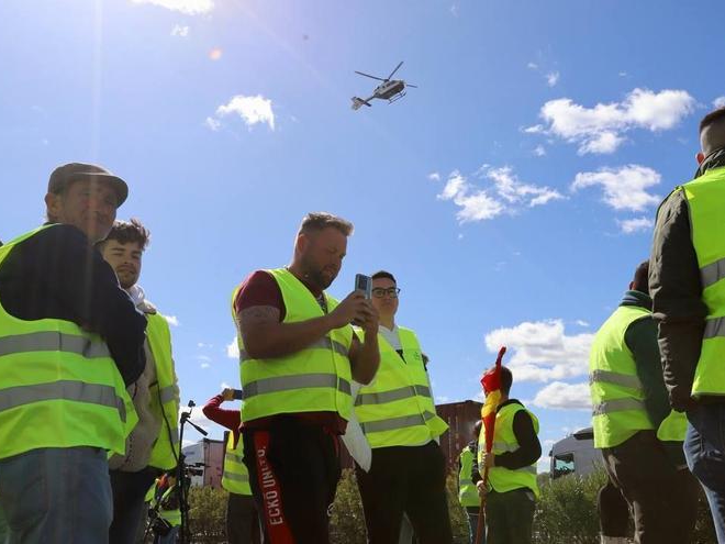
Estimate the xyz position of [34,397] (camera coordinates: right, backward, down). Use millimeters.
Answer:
(-1107, -2556, 423)

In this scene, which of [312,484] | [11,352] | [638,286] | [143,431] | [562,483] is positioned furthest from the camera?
[562,483]

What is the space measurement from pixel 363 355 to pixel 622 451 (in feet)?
5.91

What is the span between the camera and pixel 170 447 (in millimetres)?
4392

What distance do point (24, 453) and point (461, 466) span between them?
9350 millimetres

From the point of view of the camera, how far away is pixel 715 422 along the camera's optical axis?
8.73 feet

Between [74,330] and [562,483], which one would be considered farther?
[562,483]

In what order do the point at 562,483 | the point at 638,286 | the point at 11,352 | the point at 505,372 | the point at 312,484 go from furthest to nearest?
the point at 562,483
the point at 505,372
the point at 638,286
the point at 312,484
the point at 11,352

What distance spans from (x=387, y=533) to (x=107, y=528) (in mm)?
2456

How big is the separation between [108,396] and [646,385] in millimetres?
3218

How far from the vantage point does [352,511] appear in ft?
49.3

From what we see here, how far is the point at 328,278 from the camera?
4.04 metres

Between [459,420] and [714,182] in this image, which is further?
[459,420]

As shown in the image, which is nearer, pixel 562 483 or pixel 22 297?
pixel 22 297

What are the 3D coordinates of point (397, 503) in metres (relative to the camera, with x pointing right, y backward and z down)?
(0.22, -4.80, 1.47)

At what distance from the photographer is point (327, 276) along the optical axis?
4.02m

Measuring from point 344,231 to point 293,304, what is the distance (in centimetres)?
57

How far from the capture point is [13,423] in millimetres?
2539

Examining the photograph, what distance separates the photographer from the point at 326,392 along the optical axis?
3533 millimetres

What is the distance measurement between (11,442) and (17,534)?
308 millimetres

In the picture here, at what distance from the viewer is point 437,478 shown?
503cm

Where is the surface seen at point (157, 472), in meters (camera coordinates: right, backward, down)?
(-1.18, -4.36, 1.15)

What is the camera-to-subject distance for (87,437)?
258 centimetres
